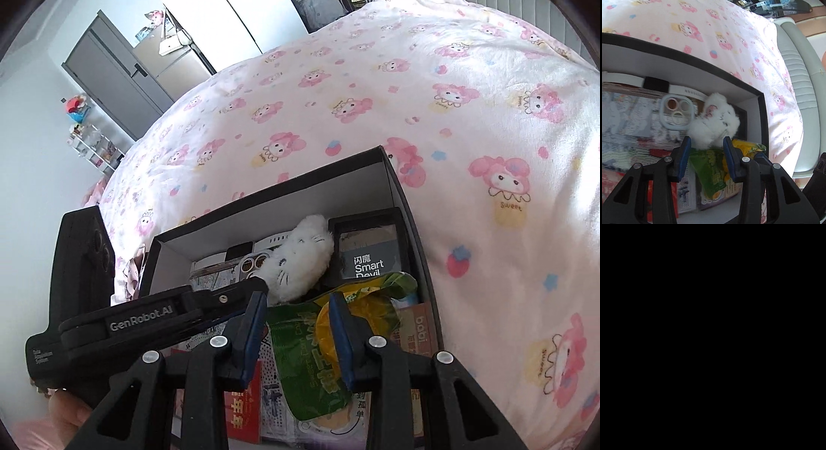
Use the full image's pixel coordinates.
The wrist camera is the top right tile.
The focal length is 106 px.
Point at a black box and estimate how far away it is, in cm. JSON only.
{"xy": [672, 51], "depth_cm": 9.5}
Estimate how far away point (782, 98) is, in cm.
40.4
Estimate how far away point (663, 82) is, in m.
0.147
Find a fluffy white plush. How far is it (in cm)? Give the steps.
Location: (715, 119)
Edges: (700, 115), (731, 137)
Size in pixels = √((731 - 700)² + (137 - 115)²) = 38 px
Real size ≈ 5.5 cm
Depth = focal length · real size / size in pixels = 106 · 5.5 / 38 = 15.3 cm
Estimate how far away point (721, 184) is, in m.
0.163
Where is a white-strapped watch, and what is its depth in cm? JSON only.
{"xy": [655, 84], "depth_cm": 13.8}
